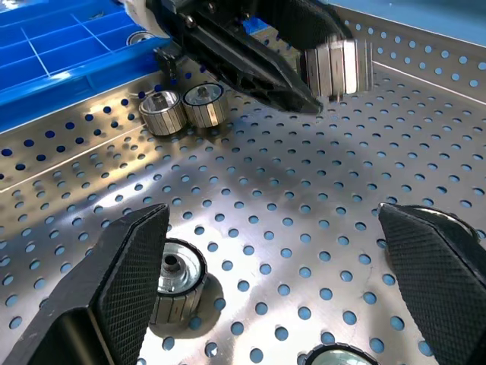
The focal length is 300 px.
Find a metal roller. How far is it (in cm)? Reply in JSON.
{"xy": [205, 102], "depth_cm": 23.9}
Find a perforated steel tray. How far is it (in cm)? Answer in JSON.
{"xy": [276, 193], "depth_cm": 19.9}
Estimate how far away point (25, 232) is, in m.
0.196
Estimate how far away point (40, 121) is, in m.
0.215
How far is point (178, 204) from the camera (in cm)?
20.1
